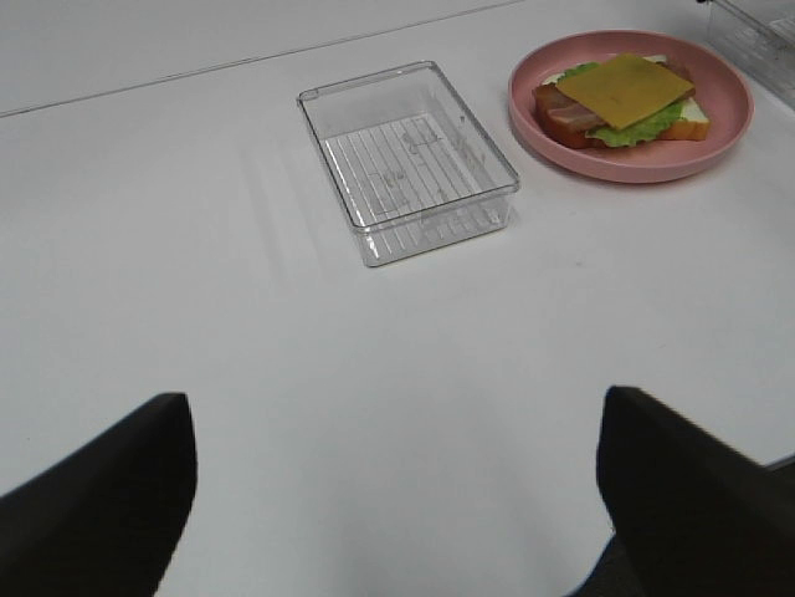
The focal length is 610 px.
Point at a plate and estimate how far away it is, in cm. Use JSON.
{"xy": [724, 98], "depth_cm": 55.9}
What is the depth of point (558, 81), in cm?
57.1
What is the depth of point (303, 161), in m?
0.565
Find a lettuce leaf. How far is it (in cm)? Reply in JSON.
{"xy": [650, 127], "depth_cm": 52.5}
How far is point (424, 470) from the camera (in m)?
0.367
